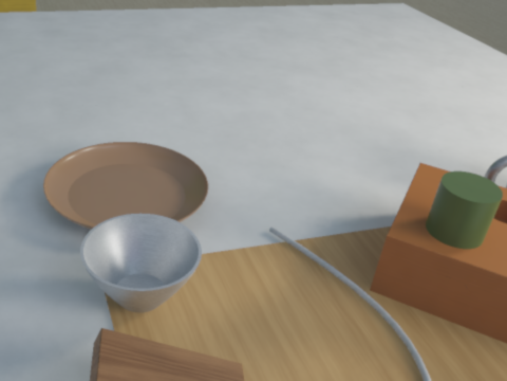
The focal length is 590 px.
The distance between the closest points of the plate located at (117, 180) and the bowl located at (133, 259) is 2.5 centimetres.
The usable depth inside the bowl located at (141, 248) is 3.8 centimetres.
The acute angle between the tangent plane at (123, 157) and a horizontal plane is 26 deg.
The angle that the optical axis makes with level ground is 33 deg.
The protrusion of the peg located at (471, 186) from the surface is 3.9 centimetres.
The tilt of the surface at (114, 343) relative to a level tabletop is 20 deg.
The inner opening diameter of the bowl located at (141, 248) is 7.8 centimetres.
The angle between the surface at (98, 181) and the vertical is 90 deg.
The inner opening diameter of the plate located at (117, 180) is 14.2 centimetres.
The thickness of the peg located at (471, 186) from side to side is 4.1 centimetres.
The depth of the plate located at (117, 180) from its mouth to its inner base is 1.3 centimetres.
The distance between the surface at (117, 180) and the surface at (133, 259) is 12.8 centimetres.
